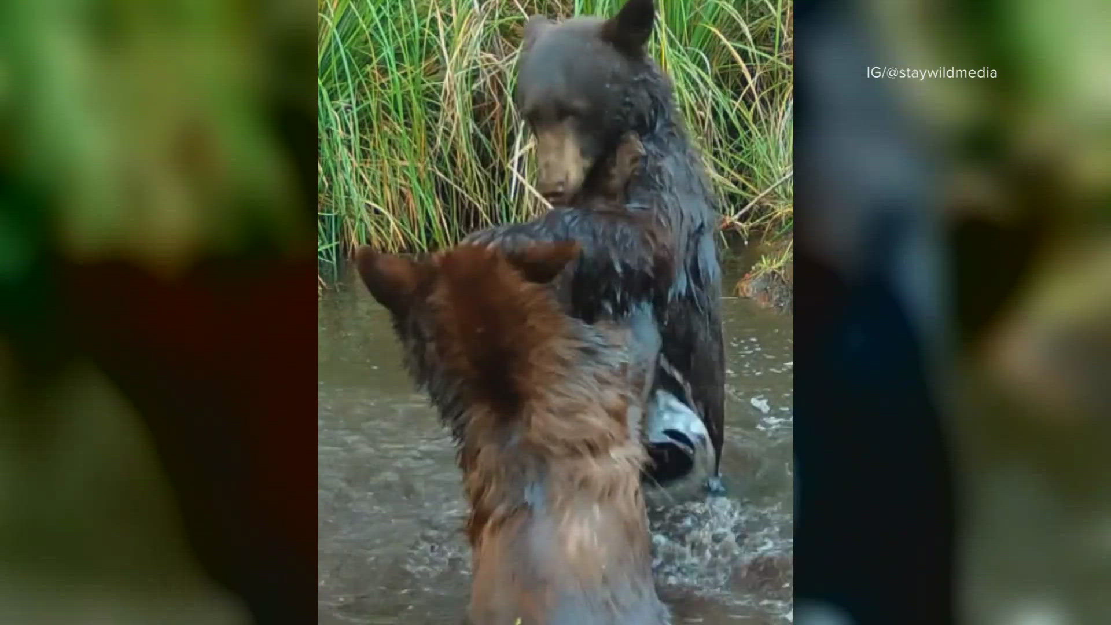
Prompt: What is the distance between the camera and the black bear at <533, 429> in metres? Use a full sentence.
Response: The z-distance from the camera to the black bear at <533, 429> is 2.17 m.

